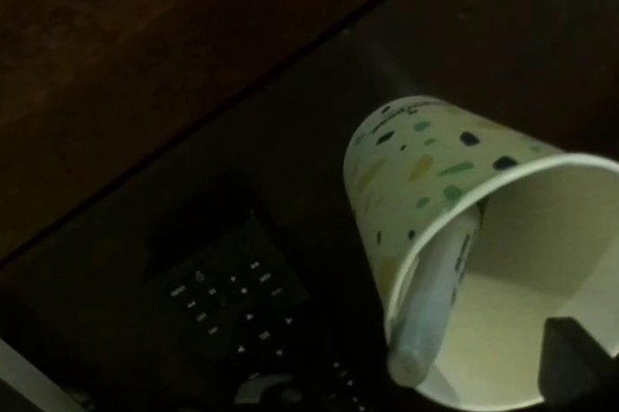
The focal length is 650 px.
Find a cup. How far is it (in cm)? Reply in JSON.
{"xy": [571, 250], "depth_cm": 22.4}
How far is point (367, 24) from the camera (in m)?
0.250
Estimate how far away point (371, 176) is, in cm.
23.5
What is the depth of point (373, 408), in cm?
35.0
